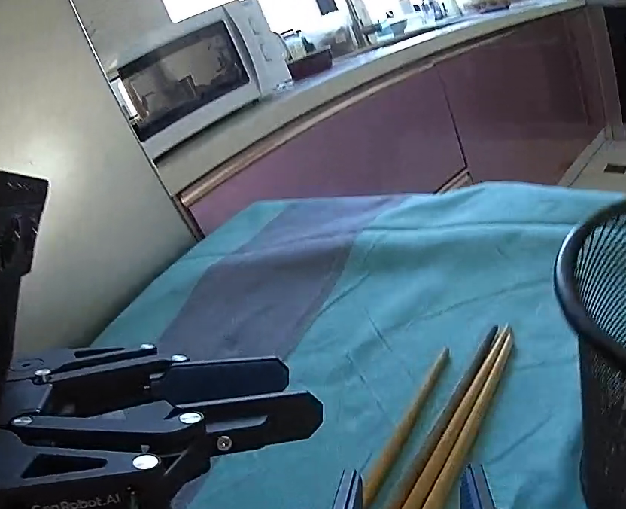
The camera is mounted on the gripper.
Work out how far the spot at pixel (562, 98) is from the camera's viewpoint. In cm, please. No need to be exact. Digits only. 163
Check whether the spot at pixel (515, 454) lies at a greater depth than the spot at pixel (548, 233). No
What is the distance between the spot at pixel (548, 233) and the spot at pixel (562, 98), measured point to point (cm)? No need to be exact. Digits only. 174
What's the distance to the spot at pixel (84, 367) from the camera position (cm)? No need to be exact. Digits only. 18
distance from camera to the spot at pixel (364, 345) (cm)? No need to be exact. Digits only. 25
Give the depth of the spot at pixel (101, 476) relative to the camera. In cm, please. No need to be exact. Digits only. 10
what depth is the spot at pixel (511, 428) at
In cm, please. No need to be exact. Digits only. 16
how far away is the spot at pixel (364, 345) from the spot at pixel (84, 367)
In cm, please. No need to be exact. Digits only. 15
